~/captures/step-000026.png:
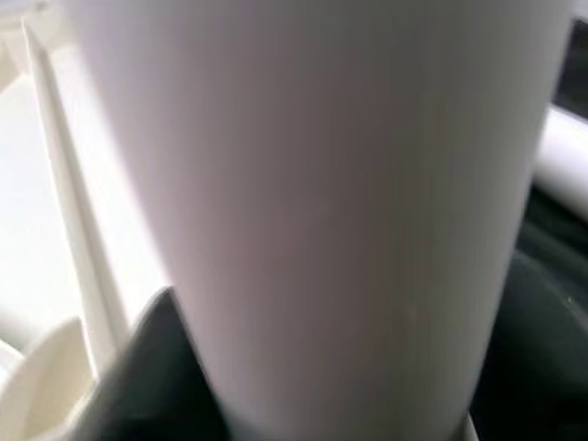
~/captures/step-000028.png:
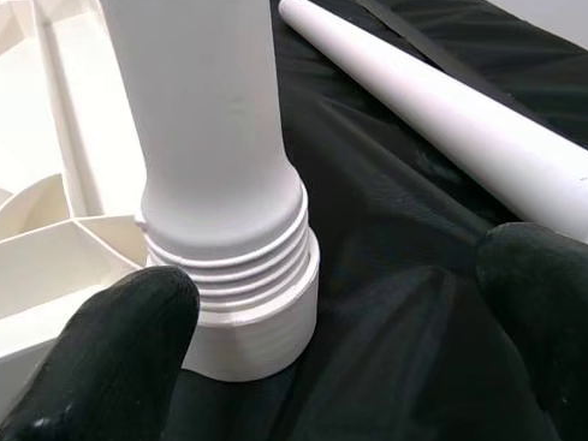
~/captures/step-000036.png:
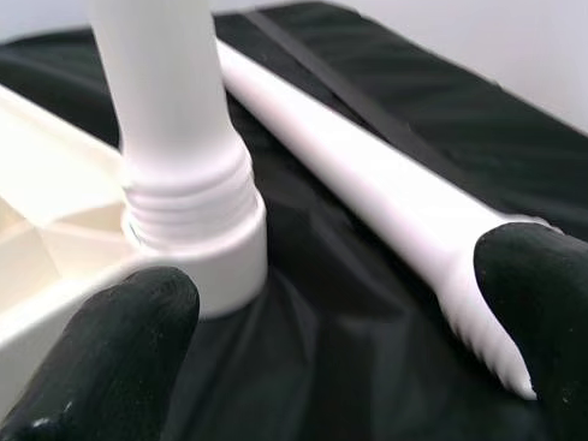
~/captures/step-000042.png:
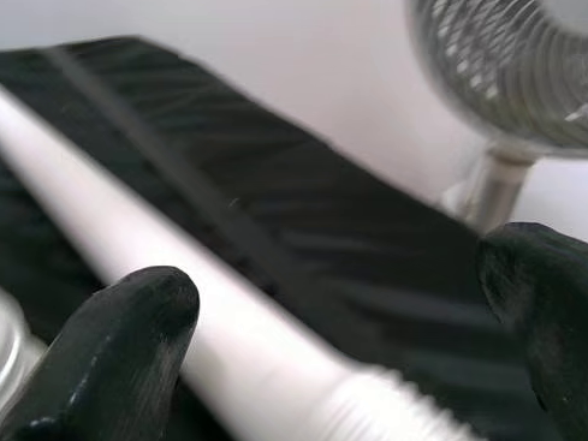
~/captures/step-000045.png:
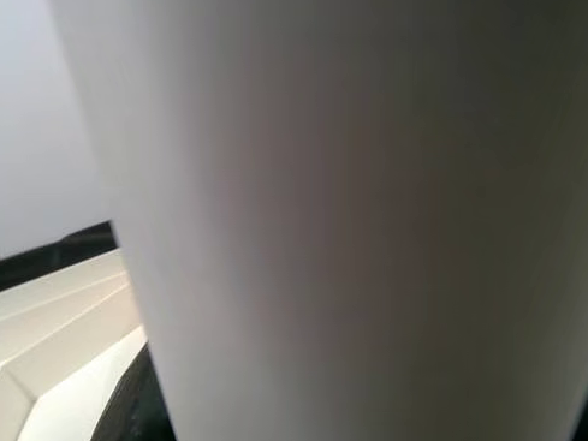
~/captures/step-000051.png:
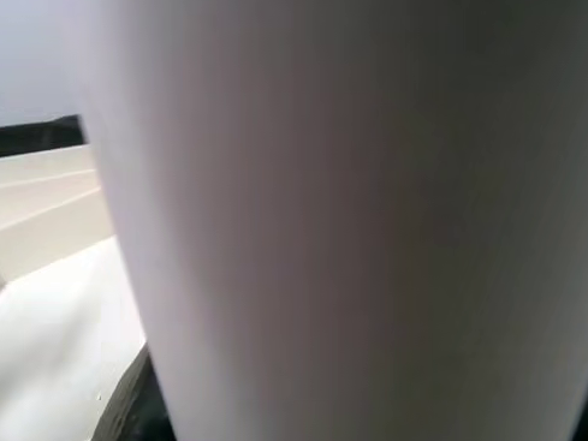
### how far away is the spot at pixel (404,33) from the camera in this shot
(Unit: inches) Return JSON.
{"estimate_in": 1.5}

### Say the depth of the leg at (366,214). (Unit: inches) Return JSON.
{"estimate_in": 1.7}

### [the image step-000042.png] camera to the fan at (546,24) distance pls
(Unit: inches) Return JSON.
{"estimate_in": 12.3}

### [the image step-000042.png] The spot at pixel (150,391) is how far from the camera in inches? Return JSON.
{"estimate_in": 3.0}

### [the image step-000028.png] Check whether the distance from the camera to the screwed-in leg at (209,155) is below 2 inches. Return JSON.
{"estimate": false}

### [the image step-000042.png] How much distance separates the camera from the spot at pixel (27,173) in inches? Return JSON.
{"estimate_in": 8.6}

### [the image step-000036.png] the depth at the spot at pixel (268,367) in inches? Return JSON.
{"estimate_in": 6.1}

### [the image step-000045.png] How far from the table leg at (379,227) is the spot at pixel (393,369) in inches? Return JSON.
{"estimate_in": 0.7}

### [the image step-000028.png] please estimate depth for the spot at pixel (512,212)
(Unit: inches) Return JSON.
{"estimate_in": 7.6}

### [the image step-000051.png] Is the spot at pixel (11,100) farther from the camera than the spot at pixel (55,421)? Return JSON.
{"estimate": true}

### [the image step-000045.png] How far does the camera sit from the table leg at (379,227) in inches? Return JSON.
{"estimate_in": 1.7}

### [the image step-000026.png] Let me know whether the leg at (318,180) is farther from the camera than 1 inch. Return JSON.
{"estimate": true}

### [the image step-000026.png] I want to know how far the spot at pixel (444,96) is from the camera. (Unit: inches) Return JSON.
{"estimate_in": 1.7}

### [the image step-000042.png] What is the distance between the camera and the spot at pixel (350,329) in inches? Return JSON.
{"estimate_in": 6.5}

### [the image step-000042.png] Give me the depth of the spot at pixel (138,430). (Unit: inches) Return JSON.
{"estimate_in": 2.8}

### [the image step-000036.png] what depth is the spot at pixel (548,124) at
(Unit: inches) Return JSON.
{"estimate_in": 11.4}

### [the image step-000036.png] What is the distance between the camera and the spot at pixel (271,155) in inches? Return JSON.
{"estimate_in": 10.5}

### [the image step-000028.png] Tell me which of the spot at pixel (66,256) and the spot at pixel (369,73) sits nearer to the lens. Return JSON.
{"estimate": "spot at pixel (66,256)"}

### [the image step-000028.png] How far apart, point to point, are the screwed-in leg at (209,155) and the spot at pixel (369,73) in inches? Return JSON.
{"estimate_in": 8.2}

